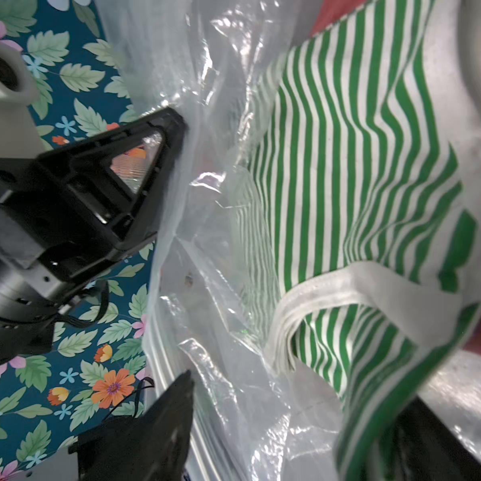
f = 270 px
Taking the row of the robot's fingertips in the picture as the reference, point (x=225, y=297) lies above it.
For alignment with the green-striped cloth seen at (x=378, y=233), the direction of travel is right.
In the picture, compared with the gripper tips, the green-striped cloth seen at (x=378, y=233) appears higher.
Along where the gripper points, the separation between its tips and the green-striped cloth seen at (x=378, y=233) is 40 millimetres.
